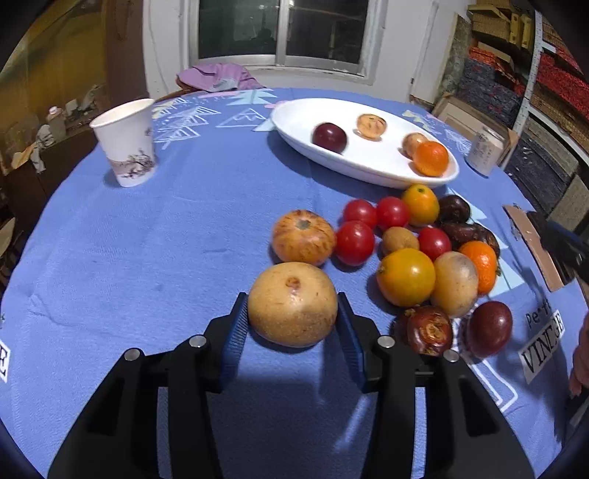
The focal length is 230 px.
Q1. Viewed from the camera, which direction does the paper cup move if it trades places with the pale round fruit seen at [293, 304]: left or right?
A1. Right.

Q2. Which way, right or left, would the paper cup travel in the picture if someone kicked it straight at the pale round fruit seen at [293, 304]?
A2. Right.

